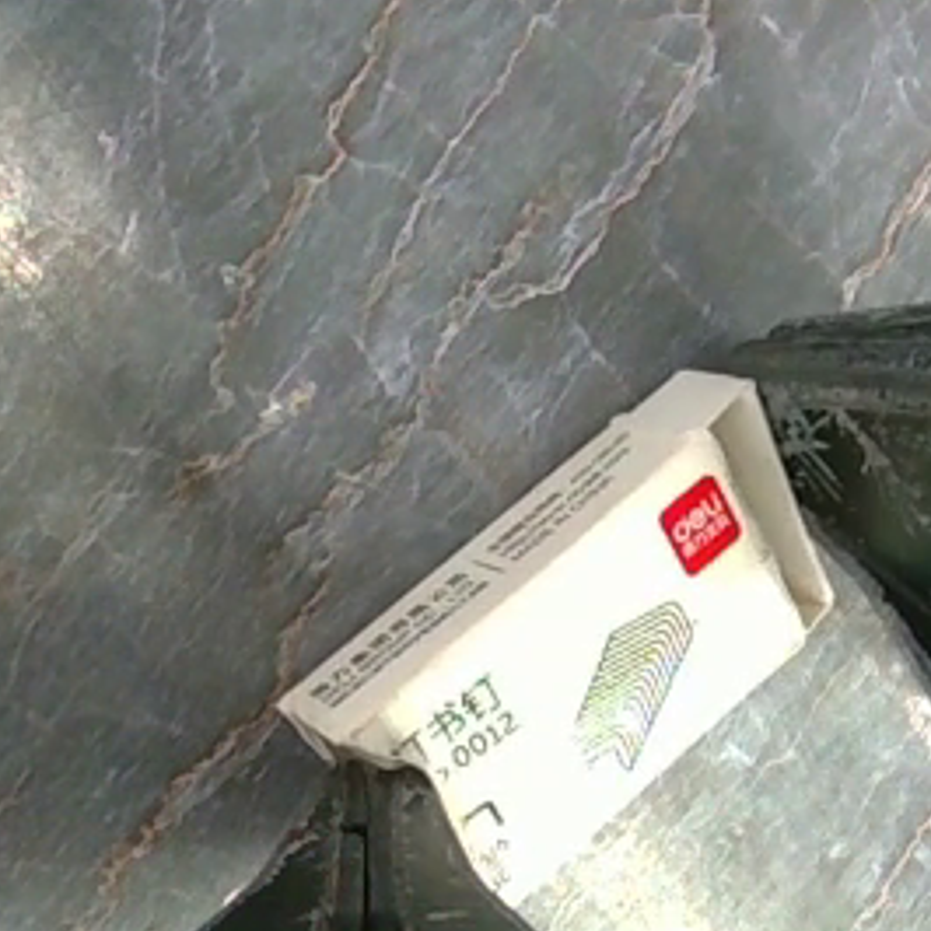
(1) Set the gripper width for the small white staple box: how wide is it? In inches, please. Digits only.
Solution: 1.3
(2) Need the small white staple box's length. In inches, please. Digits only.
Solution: 2.0
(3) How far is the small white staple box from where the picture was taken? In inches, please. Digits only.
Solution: 5.7
